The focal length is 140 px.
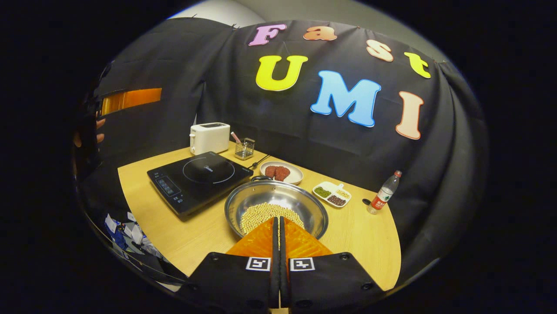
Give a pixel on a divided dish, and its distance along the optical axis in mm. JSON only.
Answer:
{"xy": [333, 194], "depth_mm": 552}

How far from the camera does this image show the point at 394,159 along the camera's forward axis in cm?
57.7

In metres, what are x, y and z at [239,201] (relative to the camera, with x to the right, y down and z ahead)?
(-0.115, 0.132, 0.369)

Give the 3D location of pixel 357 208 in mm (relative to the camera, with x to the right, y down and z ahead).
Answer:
(329, 229, 492)

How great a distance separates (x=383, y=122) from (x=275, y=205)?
2.300 feet

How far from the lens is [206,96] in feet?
2.927

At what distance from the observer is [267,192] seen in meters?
0.446

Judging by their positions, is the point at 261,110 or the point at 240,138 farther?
the point at 240,138

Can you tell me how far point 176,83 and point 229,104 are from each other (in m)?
0.678

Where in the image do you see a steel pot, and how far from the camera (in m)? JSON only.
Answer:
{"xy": [305, 207], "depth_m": 0.419}

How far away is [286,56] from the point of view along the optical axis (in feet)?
2.189

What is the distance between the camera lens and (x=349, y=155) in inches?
27.50

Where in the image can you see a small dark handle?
(260, 178)

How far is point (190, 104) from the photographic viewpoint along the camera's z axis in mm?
894

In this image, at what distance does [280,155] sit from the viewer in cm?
88.0

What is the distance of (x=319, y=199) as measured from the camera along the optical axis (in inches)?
20.80

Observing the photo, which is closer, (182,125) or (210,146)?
(210,146)

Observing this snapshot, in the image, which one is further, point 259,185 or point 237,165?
point 237,165

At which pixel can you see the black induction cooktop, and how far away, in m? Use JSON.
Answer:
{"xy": [200, 181], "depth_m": 0.397}

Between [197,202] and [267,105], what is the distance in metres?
0.736

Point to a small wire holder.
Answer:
[244,149]

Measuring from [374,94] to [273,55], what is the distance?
0.693 m

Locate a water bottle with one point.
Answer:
(383,198)
